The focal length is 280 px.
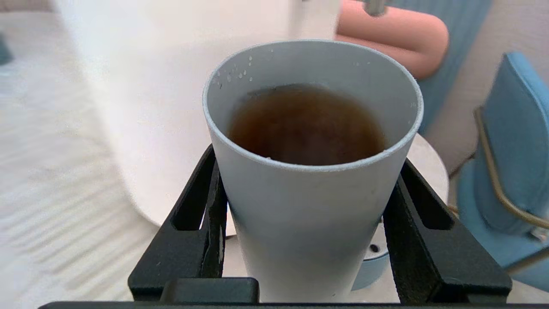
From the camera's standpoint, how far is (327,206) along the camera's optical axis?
2.67 inches

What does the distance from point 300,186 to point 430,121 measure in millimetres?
1280

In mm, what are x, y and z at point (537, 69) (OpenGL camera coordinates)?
(857, 285, -896)

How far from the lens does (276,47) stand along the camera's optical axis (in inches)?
4.12

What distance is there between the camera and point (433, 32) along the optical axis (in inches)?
37.02

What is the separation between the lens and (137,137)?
207mm

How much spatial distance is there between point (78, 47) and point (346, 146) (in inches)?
7.19

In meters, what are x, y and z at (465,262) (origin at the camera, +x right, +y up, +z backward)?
(0.044, -0.024, -0.063)

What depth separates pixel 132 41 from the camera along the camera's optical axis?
157 millimetres

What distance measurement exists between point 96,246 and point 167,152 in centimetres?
14.4

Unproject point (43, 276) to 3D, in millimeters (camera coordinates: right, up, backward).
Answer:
(-203, -105, -244)

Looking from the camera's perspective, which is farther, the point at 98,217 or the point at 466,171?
the point at 466,171

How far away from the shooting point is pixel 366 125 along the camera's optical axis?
0.110 meters

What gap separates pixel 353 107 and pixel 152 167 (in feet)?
0.564

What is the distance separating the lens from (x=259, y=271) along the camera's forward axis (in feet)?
0.342

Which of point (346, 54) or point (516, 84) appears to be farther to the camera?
point (516, 84)

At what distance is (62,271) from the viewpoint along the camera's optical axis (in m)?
0.248

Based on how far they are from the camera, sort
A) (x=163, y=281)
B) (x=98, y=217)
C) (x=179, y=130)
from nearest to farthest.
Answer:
(x=163, y=281)
(x=179, y=130)
(x=98, y=217)

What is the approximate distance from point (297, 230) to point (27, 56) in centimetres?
78.5

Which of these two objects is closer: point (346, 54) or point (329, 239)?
point (329, 239)

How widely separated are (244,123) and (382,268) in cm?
20.7

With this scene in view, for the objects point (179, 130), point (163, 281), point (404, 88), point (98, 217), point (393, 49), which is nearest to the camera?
point (163, 281)

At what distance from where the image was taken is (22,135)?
15.60 inches
